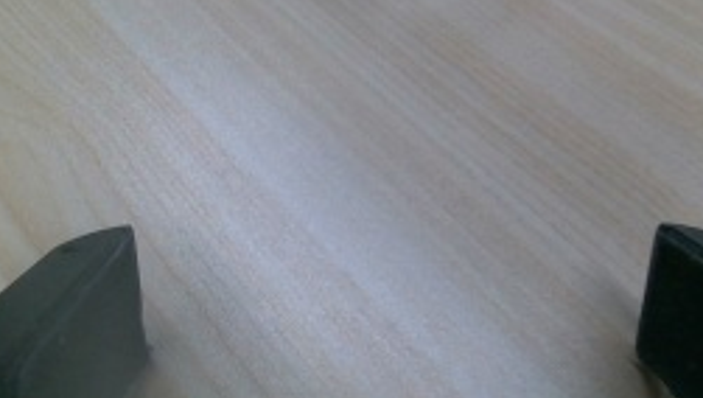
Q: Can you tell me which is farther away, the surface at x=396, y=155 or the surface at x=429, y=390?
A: surface at x=396, y=155
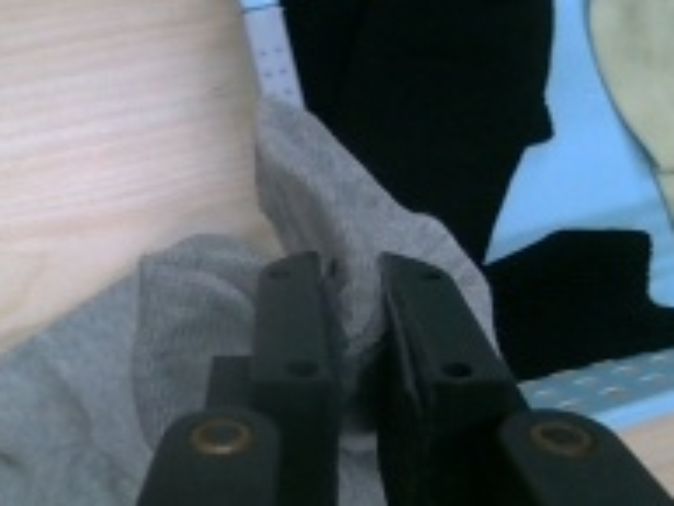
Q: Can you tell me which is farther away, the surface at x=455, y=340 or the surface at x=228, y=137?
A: surface at x=228, y=137
